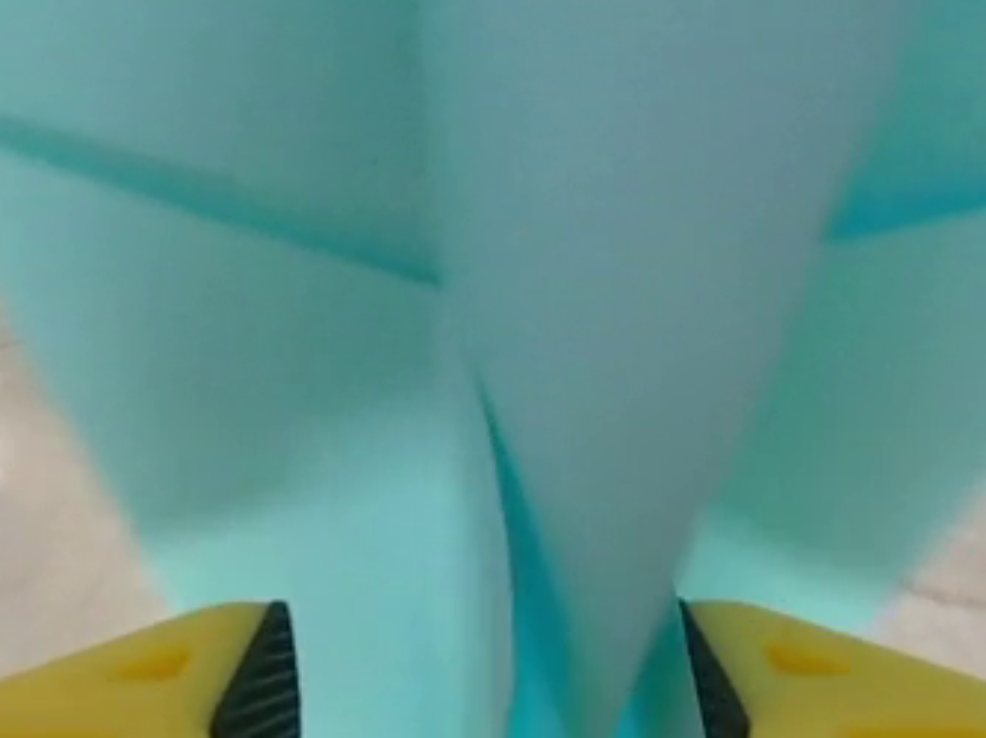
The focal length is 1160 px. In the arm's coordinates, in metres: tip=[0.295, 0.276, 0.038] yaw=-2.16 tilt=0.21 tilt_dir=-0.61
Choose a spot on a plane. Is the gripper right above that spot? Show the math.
Plane: at (621, 42)
Going straight down, the gripper lands at: (474, 533)
Error right in the image: about 0.013 m
Error up in the image: about 0.047 m
Image right, in the arm's axes = (cos(yaw), sin(yaw)) = (cos(-2.16), sin(-2.16)) = (-0.556, -0.831)
Image up, in the arm's axes = (-sin(yaw), cos(yaw)) = (0.831, -0.556)
Move = error right * image right + error up * image up = 0.013 * (-0.556, -0.831) + 0.047 * (0.831, -0.556) = (0.032, -0.037) m
Goal = tip + move = (0.295, 0.276) + (0.032, -0.037) = (0.327, 0.239) m
Length of the move = sqrt(0.032^2 + (-0.037)^2) = 0.049 m
Lined up (within 0.02 m)? 0.049 >= 0.02, so no
